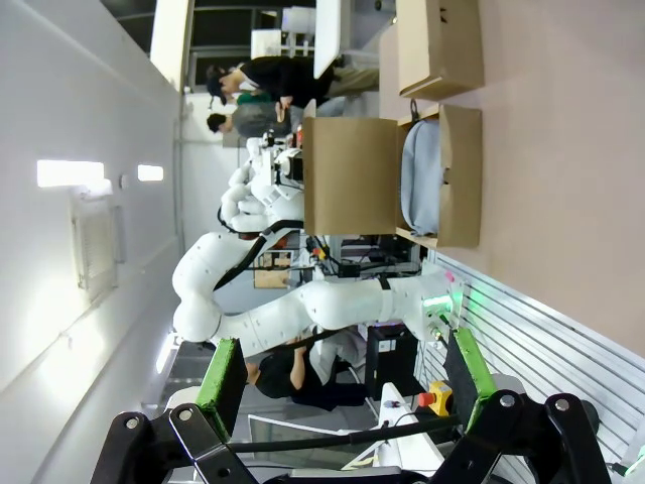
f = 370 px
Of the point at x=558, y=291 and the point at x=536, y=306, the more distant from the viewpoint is the point at x=536, y=306.
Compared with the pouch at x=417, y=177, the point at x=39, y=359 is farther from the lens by 3.4ft.
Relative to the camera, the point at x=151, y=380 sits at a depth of 12.1ft.
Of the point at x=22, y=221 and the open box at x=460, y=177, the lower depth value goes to the open box at x=460, y=177.
